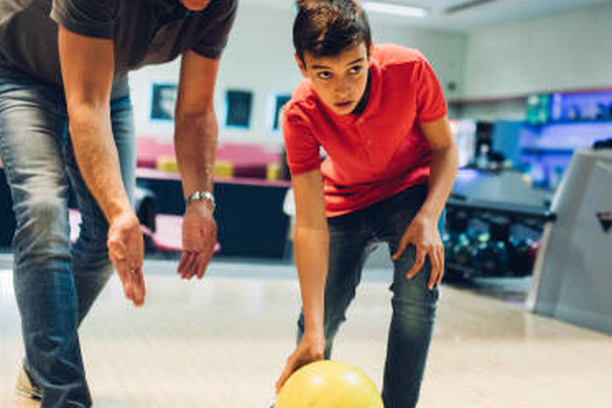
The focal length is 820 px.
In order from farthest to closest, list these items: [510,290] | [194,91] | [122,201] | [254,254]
[254,254] > [510,290] > [194,91] > [122,201]

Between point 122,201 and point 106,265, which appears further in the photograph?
point 106,265

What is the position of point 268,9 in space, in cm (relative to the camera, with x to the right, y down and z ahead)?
(-61, -323, 1339)

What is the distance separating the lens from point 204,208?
1988 mm

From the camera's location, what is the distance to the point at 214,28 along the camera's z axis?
6.51 ft

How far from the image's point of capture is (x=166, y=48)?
2.00 metres

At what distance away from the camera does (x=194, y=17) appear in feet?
6.32

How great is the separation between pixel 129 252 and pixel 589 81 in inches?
417

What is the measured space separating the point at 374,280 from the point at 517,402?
2.63 meters

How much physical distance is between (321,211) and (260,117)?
1177cm

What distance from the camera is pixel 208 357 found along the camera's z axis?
2.96 m

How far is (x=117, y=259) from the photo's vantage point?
62.2 inches

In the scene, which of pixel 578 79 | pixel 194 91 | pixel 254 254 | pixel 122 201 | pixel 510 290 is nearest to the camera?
pixel 122 201

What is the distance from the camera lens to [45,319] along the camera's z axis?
5.55 feet

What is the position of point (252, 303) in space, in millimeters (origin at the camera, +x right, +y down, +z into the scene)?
(-268, 501, 4175)

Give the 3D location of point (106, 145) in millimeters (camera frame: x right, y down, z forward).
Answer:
(-407, -120, 1684)

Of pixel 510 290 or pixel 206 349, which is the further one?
pixel 510 290

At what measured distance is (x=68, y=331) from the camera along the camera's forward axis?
5.60 ft

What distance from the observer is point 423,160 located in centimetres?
202

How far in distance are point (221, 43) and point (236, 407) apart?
1041 mm

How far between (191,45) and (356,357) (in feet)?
4.97

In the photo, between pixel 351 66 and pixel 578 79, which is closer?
pixel 351 66

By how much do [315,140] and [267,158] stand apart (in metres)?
11.4
